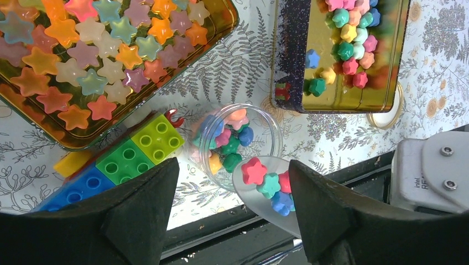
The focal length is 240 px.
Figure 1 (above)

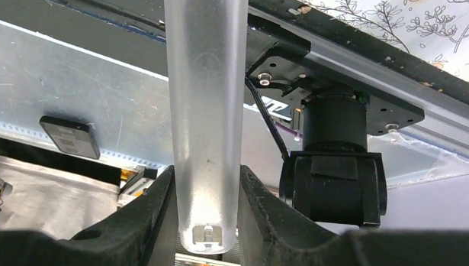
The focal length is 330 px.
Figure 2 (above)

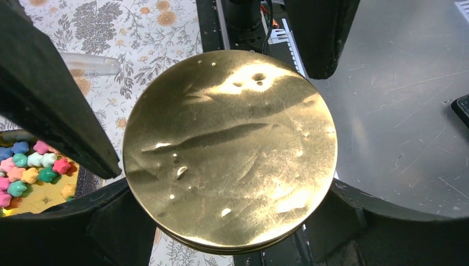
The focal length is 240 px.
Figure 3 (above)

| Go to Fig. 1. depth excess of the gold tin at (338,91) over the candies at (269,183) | 14.5 cm |
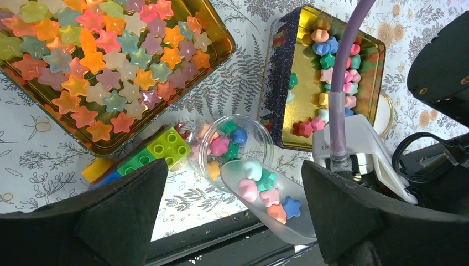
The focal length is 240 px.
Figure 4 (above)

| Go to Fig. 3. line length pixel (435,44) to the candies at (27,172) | 71.2 cm |
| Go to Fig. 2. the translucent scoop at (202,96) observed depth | 10.3 cm |
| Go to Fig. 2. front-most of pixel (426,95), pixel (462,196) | pixel (426,95) |
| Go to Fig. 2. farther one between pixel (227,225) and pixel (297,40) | pixel (297,40) |
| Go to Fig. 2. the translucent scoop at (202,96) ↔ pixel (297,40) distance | 22.3 cm |
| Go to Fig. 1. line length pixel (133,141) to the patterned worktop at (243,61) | 15.0 cm |
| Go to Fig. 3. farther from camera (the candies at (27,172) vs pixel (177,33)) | pixel (177,33) |
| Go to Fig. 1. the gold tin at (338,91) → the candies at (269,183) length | 21.5 cm |
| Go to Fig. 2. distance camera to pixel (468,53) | 28.9 cm |
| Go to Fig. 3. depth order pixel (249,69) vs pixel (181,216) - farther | pixel (249,69) |
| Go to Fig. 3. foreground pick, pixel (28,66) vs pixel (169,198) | pixel (28,66) |
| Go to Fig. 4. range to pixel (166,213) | 28.2 cm |
